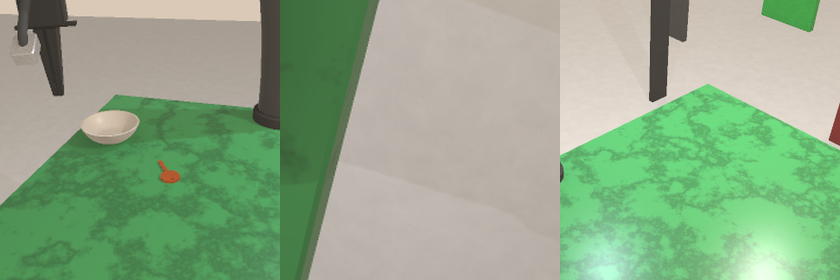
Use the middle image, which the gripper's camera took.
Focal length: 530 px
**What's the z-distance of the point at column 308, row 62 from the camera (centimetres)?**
16.8

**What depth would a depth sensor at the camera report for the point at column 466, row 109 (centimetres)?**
99.1

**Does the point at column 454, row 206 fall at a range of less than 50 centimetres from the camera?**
no

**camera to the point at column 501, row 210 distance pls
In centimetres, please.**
108.7

